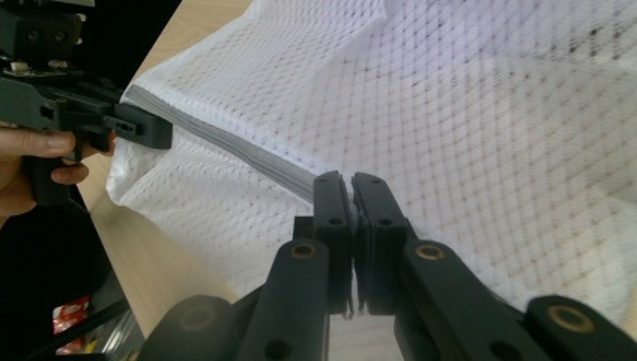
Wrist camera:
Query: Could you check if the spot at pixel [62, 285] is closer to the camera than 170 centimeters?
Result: Yes
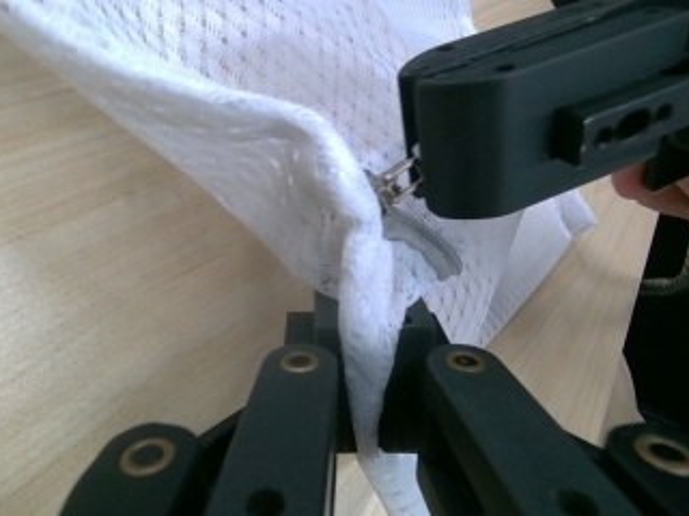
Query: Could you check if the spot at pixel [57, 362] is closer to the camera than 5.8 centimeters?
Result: No
